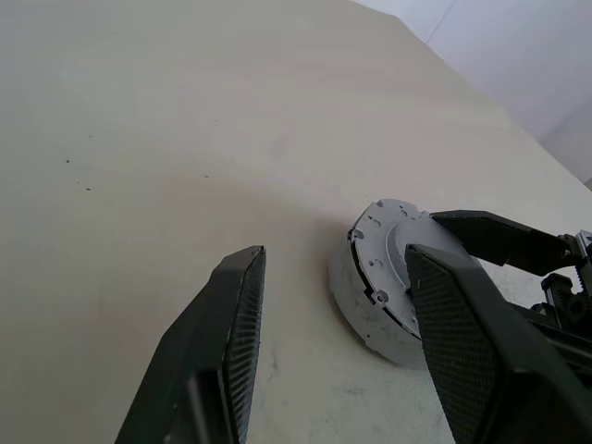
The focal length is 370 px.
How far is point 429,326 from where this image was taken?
3.50 inches

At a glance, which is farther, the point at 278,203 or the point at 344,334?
the point at 278,203

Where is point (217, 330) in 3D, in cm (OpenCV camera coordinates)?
(-1.4, 2.0, 6.5)

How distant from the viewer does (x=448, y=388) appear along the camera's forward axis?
0.076 meters

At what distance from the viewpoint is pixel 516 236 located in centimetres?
19.7

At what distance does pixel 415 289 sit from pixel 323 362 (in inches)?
3.29

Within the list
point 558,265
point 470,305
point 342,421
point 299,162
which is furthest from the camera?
point 299,162

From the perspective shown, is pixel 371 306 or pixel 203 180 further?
pixel 203 180

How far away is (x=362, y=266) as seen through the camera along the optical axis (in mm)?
172

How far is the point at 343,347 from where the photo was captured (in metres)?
0.177

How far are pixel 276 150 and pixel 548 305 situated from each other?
18.7 cm

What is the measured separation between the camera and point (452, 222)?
20.8 centimetres

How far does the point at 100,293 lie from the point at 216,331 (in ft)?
0.319

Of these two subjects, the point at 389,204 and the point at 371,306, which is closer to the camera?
the point at 371,306

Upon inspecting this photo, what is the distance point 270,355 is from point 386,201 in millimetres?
108

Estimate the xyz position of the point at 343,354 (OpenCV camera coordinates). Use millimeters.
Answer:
(22, 64, 174)

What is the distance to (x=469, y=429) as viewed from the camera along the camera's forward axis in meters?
0.068

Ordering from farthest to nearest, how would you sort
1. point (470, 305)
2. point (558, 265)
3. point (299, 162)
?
point (299, 162), point (558, 265), point (470, 305)

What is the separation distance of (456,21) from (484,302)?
0.926 metres

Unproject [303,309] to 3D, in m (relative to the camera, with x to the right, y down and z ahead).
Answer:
(0.003, 0.044, 0.181)

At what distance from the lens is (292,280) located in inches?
7.47

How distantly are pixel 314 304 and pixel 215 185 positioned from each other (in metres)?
0.088

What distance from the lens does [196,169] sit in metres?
0.211
